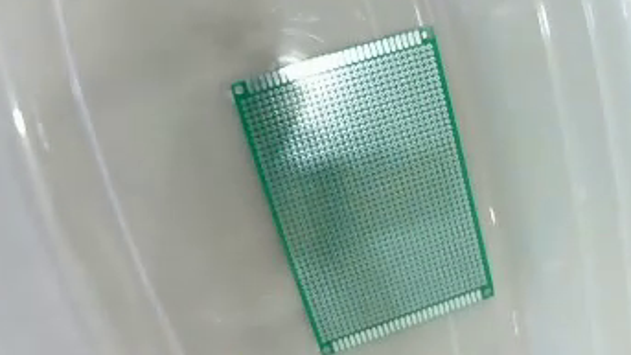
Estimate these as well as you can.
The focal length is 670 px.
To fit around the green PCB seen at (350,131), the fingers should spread 81 millimeters.
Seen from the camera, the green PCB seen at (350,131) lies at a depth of 260 millimeters.
